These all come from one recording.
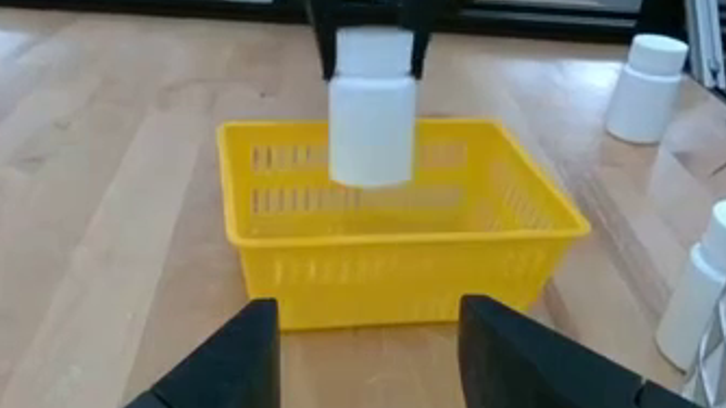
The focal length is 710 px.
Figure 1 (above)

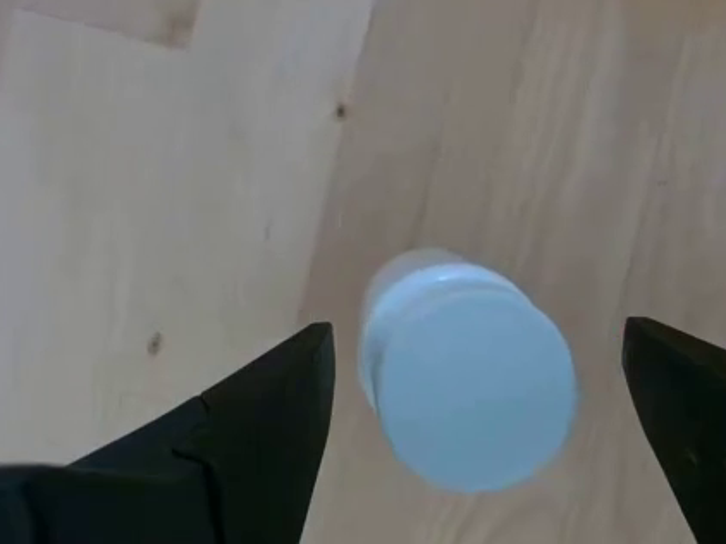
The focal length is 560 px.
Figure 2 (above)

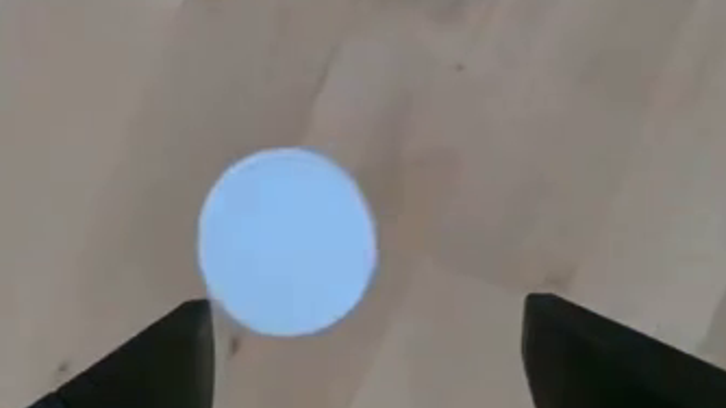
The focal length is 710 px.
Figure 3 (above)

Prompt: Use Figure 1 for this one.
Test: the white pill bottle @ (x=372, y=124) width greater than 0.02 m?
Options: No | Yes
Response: Yes

